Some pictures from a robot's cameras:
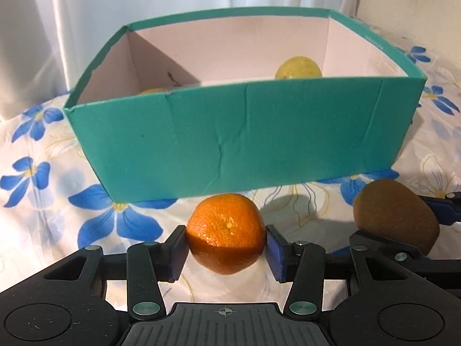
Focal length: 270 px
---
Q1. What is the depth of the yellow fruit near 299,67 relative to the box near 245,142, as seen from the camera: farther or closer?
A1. farther

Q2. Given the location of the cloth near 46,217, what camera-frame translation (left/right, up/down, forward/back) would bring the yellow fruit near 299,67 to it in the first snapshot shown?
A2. 26.6cm to the left, 16.4cm down, 5.7cm back

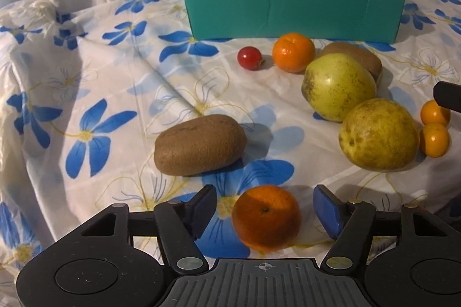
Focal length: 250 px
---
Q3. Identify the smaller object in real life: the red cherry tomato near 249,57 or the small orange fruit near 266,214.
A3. the red cherry tomato

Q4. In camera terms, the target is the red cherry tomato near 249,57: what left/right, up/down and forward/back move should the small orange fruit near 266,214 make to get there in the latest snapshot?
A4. 1.7cm to the left, 12.8cm up, 12.2cm forward

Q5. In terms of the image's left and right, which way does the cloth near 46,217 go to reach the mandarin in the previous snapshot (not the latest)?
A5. right

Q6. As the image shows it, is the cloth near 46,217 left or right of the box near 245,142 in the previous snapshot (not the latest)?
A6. left

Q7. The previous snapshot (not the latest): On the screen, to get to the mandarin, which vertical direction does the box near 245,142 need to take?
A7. down

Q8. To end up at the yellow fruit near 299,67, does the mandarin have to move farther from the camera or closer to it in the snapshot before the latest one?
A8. farther

